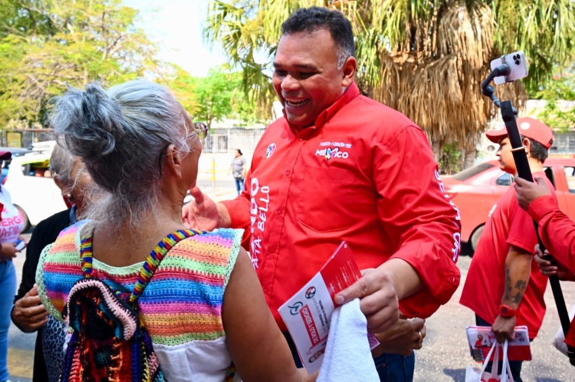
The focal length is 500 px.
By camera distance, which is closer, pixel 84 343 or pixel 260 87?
pixel 84 343

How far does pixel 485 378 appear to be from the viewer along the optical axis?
9.14 ft

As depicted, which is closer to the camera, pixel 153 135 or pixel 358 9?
pixel 153 135

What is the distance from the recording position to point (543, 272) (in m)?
2.76

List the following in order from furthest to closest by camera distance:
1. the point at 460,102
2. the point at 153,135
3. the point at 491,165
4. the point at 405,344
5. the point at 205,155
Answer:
the point at 205,155 > the point at 460,102 > the point at 491,165 > the point at 405,344 > the point at 153,135

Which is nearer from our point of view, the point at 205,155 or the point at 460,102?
the point at 460,102

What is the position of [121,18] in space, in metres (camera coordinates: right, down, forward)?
(-6.31, -6.56, 19.11)

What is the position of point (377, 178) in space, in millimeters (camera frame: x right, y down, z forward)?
(321, -46, 1789)

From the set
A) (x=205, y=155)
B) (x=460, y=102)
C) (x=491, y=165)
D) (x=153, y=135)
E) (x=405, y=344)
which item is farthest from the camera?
(x=205, y=155)

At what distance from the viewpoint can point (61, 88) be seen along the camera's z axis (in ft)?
60.5

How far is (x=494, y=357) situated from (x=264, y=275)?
64.0 inches

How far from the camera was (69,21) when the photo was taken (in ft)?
70.7

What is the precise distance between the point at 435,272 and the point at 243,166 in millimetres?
14777

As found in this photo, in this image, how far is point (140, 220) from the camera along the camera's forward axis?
1.38 m

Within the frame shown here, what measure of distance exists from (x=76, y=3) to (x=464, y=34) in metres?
16.0

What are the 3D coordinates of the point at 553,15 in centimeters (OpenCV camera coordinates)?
(530, -350, 1001)

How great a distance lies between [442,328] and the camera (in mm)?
5199

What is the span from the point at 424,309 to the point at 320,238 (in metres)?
0.44

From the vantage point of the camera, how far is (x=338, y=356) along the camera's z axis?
4.26ft

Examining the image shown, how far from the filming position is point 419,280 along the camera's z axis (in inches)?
62.1

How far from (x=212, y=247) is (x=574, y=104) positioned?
107ft

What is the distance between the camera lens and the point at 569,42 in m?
10.1

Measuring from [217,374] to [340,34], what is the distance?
1.37 m
